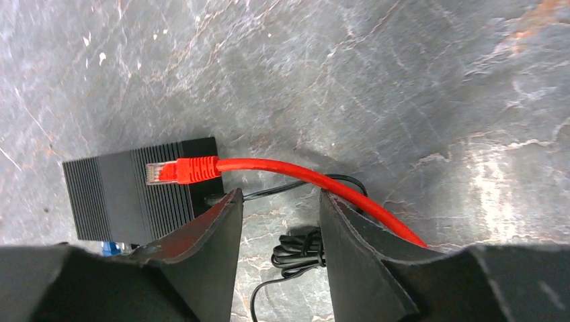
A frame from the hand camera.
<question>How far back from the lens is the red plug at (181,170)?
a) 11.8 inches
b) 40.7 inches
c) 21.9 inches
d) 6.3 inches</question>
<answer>d) 6.3 inches</answer>
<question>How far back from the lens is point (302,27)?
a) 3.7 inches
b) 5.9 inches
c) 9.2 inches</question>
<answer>b) 5.9 inches</answer>
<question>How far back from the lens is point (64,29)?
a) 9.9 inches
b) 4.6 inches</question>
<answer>a) 9.9 inches</answer>
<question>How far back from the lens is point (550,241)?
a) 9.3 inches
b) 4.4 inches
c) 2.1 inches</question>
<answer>b) 4.4 inches</answer>
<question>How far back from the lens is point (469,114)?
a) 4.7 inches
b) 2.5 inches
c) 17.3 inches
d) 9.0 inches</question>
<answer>a) 4.7 inches</answer>
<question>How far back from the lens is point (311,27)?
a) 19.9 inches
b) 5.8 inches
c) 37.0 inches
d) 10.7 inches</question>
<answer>b) 5.8 inches</answer>
